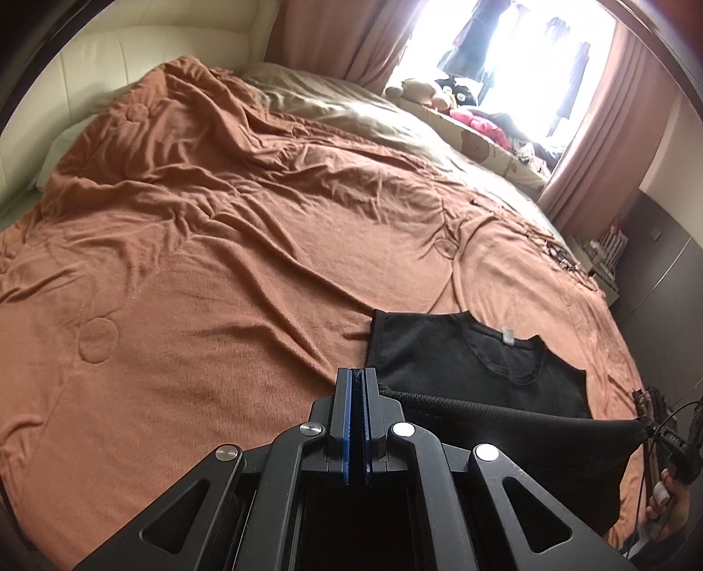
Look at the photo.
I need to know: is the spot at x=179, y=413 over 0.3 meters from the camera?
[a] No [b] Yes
a

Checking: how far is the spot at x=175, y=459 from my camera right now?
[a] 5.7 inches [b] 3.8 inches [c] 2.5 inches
a

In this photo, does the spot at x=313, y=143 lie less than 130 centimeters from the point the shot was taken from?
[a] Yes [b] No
a

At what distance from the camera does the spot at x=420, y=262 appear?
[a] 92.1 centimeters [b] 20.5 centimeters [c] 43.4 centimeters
c

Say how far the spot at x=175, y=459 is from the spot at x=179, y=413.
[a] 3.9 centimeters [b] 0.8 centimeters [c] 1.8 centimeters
a

